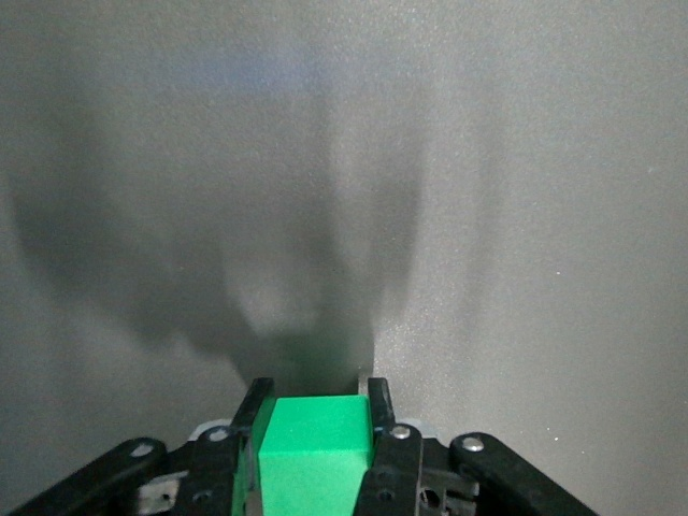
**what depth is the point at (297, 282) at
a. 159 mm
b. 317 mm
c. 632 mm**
a

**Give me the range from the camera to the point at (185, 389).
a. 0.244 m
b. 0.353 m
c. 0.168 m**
c

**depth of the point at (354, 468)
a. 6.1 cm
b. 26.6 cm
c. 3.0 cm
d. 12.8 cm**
d

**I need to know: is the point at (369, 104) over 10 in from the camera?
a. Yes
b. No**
b

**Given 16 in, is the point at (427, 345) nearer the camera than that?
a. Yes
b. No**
a

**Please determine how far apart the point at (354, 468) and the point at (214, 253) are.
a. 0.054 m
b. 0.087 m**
b

